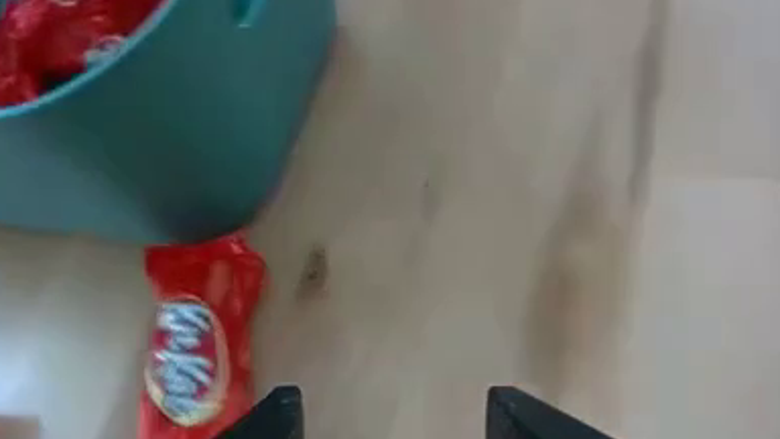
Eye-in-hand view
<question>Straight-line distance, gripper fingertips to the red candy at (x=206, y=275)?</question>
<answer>9 centimetres</answer>
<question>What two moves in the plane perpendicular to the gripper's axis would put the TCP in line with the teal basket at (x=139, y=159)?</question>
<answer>6 centimetres to the left; 3 centimetres up</answer>
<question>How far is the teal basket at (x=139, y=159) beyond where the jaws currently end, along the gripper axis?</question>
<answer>6 centimetres</answer>
